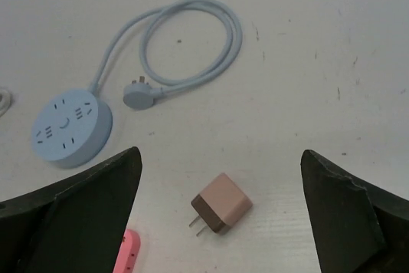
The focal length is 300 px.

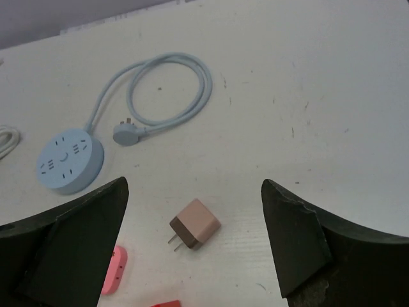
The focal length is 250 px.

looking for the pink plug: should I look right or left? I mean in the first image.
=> left
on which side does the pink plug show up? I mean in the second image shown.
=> left
